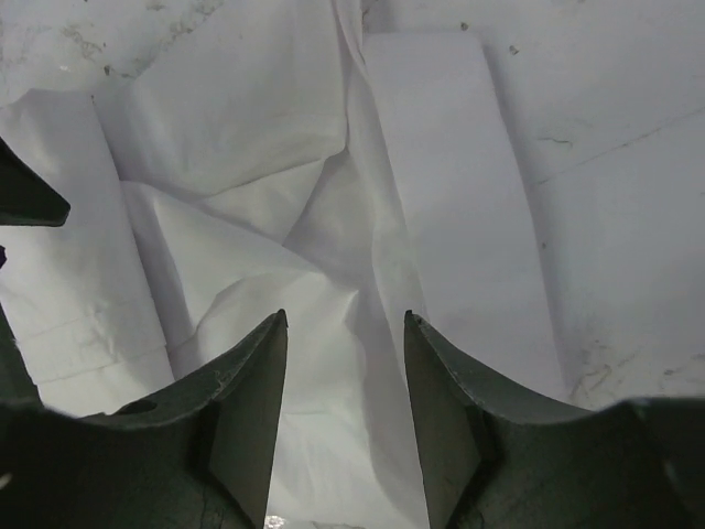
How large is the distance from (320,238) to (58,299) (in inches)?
5.94

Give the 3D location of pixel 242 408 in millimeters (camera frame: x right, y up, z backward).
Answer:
(-22, -29, -87)

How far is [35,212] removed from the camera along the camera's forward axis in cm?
17.6

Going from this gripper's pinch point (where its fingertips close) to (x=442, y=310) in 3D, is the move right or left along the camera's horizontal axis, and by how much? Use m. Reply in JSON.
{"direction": "right", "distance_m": 0.044}

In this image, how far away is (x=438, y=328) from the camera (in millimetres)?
200

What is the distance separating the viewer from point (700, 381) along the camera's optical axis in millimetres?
160

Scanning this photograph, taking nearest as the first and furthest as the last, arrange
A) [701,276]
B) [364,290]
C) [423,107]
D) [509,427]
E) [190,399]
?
[509,427]
[190,399]
[701,276]
[423,107]
[364,290]

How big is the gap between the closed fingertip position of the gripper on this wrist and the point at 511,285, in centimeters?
8.0

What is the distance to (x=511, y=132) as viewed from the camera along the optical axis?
0.176 meters

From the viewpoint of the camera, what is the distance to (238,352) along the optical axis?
108mm

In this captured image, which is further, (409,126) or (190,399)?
(409,126)

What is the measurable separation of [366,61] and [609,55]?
0.098 m

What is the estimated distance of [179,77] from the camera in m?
0.243

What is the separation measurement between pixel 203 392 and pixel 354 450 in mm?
152

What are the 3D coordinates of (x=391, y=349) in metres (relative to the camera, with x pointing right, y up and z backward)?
(0.020, -0.041, -0.212)

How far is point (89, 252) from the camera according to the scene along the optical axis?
0.752 feet

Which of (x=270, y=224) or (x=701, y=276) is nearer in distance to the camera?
(x=701, y=276)

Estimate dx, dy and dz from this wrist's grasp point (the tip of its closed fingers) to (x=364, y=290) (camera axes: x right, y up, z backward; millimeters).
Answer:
(9, 8, -64)

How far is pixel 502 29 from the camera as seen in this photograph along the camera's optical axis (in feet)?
0.562

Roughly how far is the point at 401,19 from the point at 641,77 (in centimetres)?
9.8

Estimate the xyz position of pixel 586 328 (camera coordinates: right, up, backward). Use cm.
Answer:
(9.6, -2.6, -17.5)

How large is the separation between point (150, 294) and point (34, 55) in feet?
0.654

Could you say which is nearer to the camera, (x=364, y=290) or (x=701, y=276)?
(x=701, y=276)

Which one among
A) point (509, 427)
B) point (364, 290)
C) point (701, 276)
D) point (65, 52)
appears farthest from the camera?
point (65, 52)

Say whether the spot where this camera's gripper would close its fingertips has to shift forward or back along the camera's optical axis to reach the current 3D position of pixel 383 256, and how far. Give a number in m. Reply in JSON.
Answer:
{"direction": "forward", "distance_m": 0.058}

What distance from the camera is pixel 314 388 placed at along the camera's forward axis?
223 millimetres

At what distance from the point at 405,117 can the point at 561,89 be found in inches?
2.48
